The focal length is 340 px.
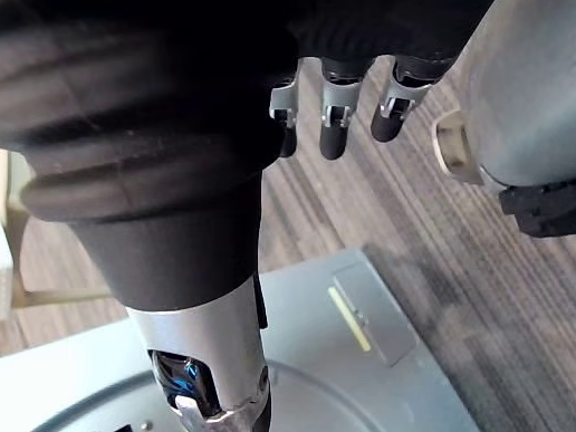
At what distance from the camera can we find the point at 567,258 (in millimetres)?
405

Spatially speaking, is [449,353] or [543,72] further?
[449,353]

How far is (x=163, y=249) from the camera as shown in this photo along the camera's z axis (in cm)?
5.9

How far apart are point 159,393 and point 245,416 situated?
24.7cm

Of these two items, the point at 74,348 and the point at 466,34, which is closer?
the point at 466,34

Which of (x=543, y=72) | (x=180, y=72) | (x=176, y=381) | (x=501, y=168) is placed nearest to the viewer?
(x=180, y=72)

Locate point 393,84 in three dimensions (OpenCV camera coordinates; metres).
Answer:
(0.041, -0.052, 0.136)

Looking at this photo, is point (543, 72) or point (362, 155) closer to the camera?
point (543, 72)

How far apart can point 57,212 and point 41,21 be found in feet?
0.09

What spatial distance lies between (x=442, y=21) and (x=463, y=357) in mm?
514

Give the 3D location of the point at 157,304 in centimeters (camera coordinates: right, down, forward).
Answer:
(-2.5, 1.7, 6.3)

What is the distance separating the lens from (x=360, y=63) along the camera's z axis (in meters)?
0.11

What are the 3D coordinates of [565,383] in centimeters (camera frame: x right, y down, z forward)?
(33.9, 20.5, 41.3)

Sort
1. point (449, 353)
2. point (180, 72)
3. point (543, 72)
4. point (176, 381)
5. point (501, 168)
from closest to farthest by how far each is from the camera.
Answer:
point (180, 72) → point (176, 381) → point (543, 72) → point (501, 168) → point (449, 353)

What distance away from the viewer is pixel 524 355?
43.6 cm

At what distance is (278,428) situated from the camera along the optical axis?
32.6 cm

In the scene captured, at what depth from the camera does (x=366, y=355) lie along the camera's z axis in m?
0.46

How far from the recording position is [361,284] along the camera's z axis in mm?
561

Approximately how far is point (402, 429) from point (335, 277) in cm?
21.8

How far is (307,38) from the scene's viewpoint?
74mm

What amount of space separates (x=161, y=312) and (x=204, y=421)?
3.3 cm

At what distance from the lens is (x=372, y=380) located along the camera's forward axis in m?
0.44

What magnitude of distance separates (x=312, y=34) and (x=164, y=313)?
0.07 metres
